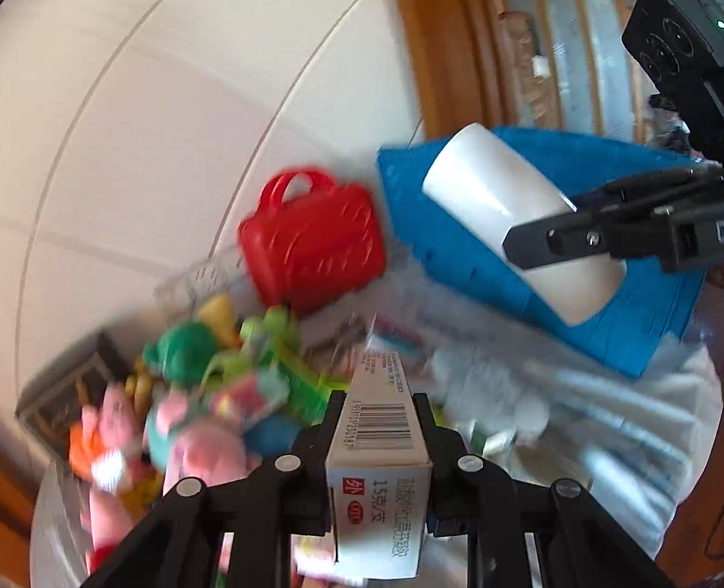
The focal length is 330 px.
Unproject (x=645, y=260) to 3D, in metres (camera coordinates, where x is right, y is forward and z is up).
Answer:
(0.309, 0.255, 0.044)

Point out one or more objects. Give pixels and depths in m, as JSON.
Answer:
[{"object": "long white ointment box", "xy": [382, 469], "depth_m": 0.066}]

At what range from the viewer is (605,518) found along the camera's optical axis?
0.04 m

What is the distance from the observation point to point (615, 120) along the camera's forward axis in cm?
103.3

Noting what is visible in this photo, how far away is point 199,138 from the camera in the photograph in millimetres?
572

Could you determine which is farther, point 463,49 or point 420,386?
point 463,49

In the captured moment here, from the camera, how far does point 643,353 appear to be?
1.067 ft

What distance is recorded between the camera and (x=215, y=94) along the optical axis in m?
0.56

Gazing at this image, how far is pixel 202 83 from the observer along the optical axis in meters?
0.53

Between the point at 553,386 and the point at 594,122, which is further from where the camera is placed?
the point at 594,122

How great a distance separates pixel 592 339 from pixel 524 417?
200mm

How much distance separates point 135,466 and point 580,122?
6.471ft

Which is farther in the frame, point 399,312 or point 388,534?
point 399,312

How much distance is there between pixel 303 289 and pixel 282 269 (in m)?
0.07

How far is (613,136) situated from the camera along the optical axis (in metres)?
1.09

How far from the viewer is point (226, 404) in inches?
12.50

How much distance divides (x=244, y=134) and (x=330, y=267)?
1.204 ft

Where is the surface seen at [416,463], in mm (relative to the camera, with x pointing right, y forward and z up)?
(13, 67, -39)
